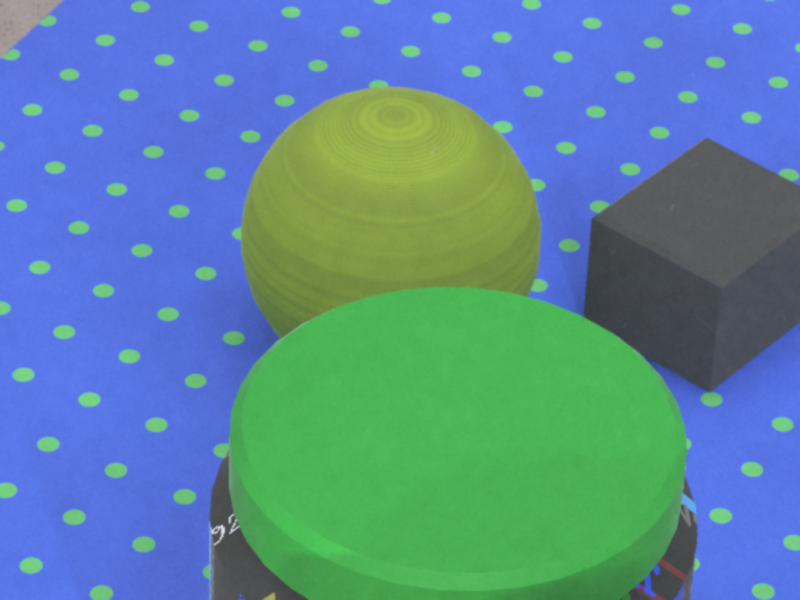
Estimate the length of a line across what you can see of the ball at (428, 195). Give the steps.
Physical size ≈ 6.4 cm
Opposite edges: (241, 227), (529, 178)
Size in pixels = √((529 - 241)² + (227 - 178)²) = 292 px
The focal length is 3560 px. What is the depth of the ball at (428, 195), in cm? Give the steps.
Depth = focal length · physical size / size in pixels = 3560 · 6.4 / 292 = 78.0 cm
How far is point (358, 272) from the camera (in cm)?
75.9
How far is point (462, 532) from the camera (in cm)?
56.9
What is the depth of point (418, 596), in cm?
56.3
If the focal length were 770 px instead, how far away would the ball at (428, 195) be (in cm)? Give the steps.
Depth = focal length · physical size / size in pixels = 770 · 6.4 / 292 = 16.9 cm
